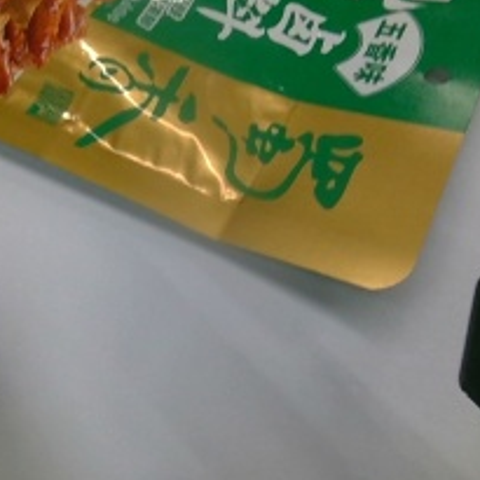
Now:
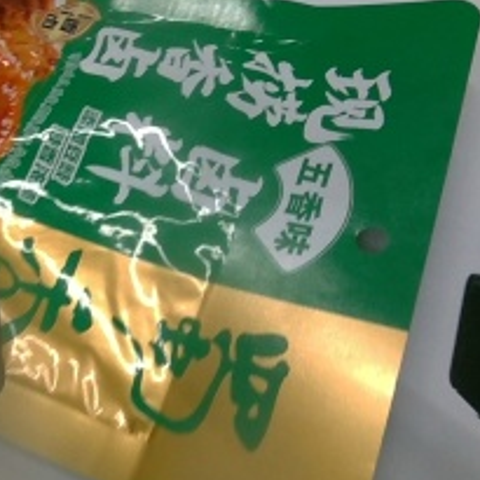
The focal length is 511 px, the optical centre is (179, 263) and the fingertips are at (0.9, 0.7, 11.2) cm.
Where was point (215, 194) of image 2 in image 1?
[304, 40]
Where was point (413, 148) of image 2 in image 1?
[476, 16]
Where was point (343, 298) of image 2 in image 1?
[410, 113]
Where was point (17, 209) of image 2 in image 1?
[135, 32]
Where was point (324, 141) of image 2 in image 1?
[400, 8]
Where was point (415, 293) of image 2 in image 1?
[471, 112]
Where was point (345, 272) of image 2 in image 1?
[413, 97]
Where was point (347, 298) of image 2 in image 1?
[414, 113]
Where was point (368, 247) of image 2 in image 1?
[434, 81]
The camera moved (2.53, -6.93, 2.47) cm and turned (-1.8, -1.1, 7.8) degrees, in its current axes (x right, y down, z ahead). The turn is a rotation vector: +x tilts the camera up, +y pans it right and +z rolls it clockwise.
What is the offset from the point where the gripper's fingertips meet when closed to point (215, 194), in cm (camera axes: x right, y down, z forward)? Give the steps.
Same point in image 1: (304, 40)
Lens distortion: small
With the camera's turn undone = (304, 40) rotated by (1.8, 1.1, -7.8) degrees = (283, 4)
Parallax in y = 4 - 194 = -190 px
Pixels from centre = 4 - 263 = -259 px
Depth = (focal length · move down - pixels from centre · move ahead) / parallax = (511 · (-6.93) - (-259) · 2.47) / (-190) = (-3541.23 - (-639.73)) / (-190) = -2901.5 / (-190) = 15.3 cm
Right of the camera = (x - centre x) · depth / focal length = (215 - 179) · 15.3 / 511 = 1.1 cm
Down from the camera = (y - centre y) · depth / focal length = (194 - 263) · 15.3 / 511 = -2.1 cm
Offset = (right, down, depth) - fingertips = (1.1, -2.1, 15.3) - (0.9, 0.7, 11.2) = (0.2, -2.8, 4.1) cm
Between the fingers? no
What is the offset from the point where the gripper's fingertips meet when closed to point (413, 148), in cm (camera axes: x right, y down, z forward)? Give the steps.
Same point in image 1: (476, 16)
Lens distortion: small
With the camera's turn undone = (476, 16) rotated by (1.8, 1.1, -7.8) degrees = (456, -47)
Parallax in y = -47 - 148 = -195 px
Pixels from centre = -47 - 263 = -310 px
Depth = (focal length · move down - pixels from centre · move ahead) / parallax = (511 · (-6.93) - (-310) · 2.47) / (-195) = (-3541.23 - (-765.7)) / (-195) = -2775.53 / (-195) = 14.2 cm
Right of the camera = (x - centre x) · depth / focal length = (413 - 179) · 14.2 / 511 = 6.5 cm
Down from the camera = (y - centre y) · depth / focal length = (148 - 263) · 14.2 / 511 = -3.2 cm
Offset = (right, down, depth) - fingertips = (6.5, -3.2, 14.2) - (0.9, 0.7, 11.2) = (5.6, -3.9, 3.0) cm
Between the fingers? no
